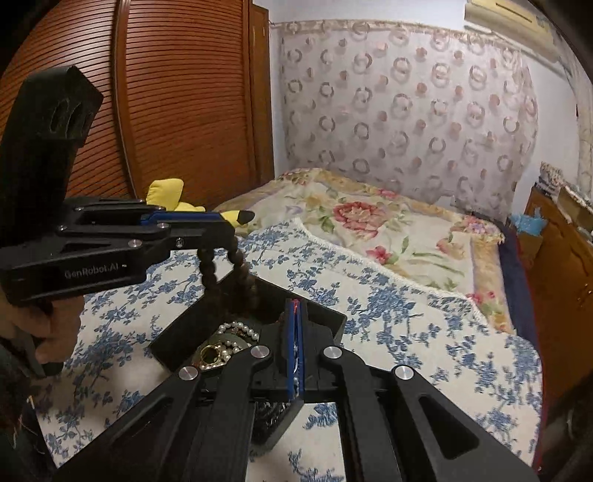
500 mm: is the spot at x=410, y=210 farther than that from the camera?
Yes.
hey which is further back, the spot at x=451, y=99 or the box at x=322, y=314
The spot at x=451, y=99.
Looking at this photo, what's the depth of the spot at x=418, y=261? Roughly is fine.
750 mm.
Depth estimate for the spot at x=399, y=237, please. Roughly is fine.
877 mm.
